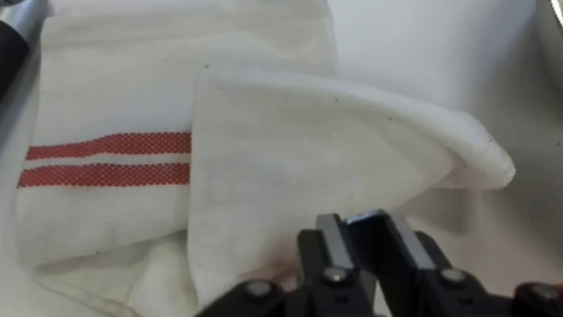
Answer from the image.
For the surface at column 81, row 200 versus the surface at column 312, row 8, the deeper object is the surface at column 312, row 8.
Of the surface at column 446, row 64 and the surface at column 76, row 235, the shallower in depth is the surface at column 76, row 235.
The surface at column 293, row 70 is at a depth of 24.3 cm.
The surface at column 214, row 185 lies at roughly 21.1 cm from the camera.
The actual distance between the surface at column 446, row 64 and the surface at column 81, row 200 is close to 19.5 cm.
The surface at column 220, row 276 appears at a camera distance of 20.8 cm.
